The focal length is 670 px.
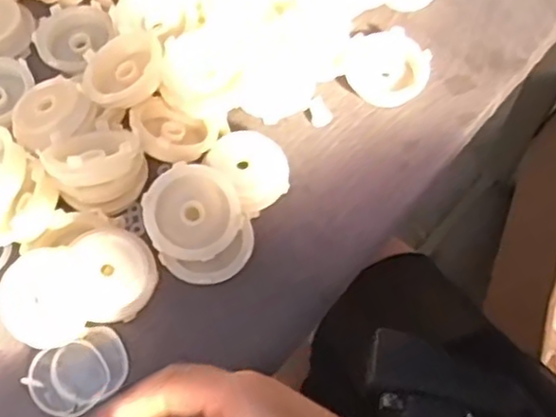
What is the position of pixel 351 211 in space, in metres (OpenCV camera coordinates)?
(0.046, 0.002, 0.418)

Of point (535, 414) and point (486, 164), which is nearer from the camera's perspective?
point (535, 414)

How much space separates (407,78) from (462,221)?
720 millimetres

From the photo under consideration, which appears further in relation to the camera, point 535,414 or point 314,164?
point 314,164

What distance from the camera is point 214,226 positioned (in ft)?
1.302

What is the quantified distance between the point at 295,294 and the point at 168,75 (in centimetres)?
15.3

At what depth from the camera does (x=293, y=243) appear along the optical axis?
0.409 meters

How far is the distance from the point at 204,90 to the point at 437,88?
159 millimetres

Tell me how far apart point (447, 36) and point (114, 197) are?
0.844 ft

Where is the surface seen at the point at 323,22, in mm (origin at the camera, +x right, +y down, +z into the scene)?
(31, -126, 453)

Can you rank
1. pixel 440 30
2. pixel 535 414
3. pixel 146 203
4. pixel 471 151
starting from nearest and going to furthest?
pixel 535 414 < pixel 146 203 < pixel 440 30 < pixel 471 151

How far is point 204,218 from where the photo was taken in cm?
39.5

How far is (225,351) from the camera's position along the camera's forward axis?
392 millimetres

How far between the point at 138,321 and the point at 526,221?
2.016ft

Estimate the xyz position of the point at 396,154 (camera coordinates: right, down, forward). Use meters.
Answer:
(0.077, -0.035, 0.431)

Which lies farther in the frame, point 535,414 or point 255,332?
point 255,332

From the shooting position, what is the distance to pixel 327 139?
0.436 metres

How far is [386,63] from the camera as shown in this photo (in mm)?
453

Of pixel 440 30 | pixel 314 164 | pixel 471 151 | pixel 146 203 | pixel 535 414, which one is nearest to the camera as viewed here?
pixel 535 414

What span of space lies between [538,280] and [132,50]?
523mm

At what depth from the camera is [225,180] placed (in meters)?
0.391

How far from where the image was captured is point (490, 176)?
1119mm

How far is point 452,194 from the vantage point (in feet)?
3.722
